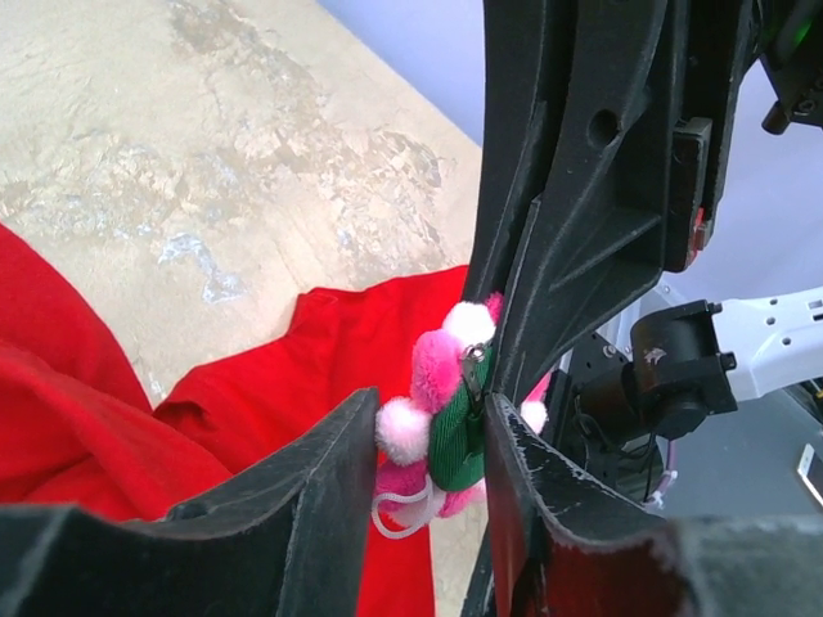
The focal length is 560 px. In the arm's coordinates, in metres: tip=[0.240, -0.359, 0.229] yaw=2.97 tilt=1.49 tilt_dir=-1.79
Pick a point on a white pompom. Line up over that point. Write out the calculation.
White pompom: pixel (404, 420)
Going straight down, the gripper lands at: (431, 402)
Gap right in the picture ≈ -0.010 m
Gap up in the picture ≈ -0.009 m
Picture right, in the arm's axes = (cos(yaw), sin(yaw)) = (cos(2.97), sin(2.97)) = (-0.985, 0.171)
Picture up, in the arm's axes = (-sin(yaw), cos(yaw)) = (-0.171, -0.985)
Move = gap right · picture right + gap up · picture up = -0.010 · (-0.985, 0.171) + (-0.009) · (-0.171, -0.985) = (0.011, 0.007) m
New position = tip + move = (0.240, -0.359) + (0.011, 0.007) = (0.251, -0.352) m
Length of the move = √(0.011² + 0.007²) = 0.013 m
Lined up before the move (within 0.02 m)? 0.013 < 0.02, so yes
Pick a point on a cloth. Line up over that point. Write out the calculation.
Cloth: pixel (36, 429)
Going straight down, the gripper lands at: (431, 402)
Gap right in the picture ≈ -0.099 m
Gap up in the picture ≈ 0.034 m, after correcting for the viewing angle (in raw pixels, the point is below the landing spot)
Picture right, in the arm's axes = (cos(yaw), sin(yaw)) = (cos(2.97), sin(2.97)) = (-0.985, 0.171)
Picture up, in the arm's axes = (-sin(yaw), cos(yaw)) = (-0.171, -0.985)
Move = gap right · picture right + gap up · picture up = -0.099 · (-0.985, 0.171) + 0.034 · (-0.171, -0.985) = (0.092, -0.050) m
New position = tip + move = (0.240, -0.359) + (0.092, -0.050) = (0.332, -0.409) m
Length of the move = √(0.092² + (-0.050)²) = 0.105 m
Lined up before the move (within 0.02 m)? 0.105 ≥ 0.02, so no
